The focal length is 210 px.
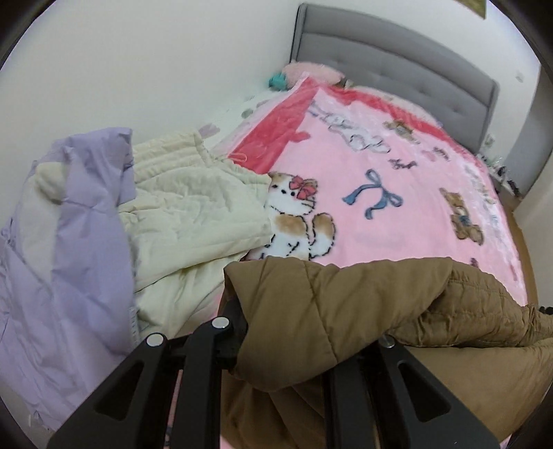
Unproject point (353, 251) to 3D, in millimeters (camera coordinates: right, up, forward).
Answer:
(150, -37, 383)

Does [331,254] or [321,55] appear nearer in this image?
[331,254]

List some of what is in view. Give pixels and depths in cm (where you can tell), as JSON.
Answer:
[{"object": "lilac jacket", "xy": [69, 249]}, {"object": "pink cartoon blanket", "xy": [397, 193], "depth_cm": 49.9}, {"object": "brown quilted jacket", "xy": [363, 304], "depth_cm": 7.1}, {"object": "cream quilted garment", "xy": [186, 200], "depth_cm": 36.5}]

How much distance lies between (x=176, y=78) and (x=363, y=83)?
1171 mm

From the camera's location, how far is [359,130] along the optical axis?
70.0 centimetres

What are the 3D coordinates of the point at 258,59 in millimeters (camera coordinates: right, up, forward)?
(-82, 896, 828)

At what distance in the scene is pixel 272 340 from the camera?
6.8 cm

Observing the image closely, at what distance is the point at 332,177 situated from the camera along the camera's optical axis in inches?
19.83

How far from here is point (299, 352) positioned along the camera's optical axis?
0.063 meters

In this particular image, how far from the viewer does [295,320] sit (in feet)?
0.235

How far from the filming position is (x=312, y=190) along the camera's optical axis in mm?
464

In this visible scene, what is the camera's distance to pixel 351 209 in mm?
443

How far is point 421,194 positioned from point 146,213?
68.7 cm

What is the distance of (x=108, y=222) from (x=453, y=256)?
674 millimetres

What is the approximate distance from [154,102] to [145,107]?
1.52 inches

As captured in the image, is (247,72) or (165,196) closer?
(165,196)

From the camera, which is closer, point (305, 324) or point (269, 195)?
point (305, 324)

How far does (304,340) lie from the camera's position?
0.065m
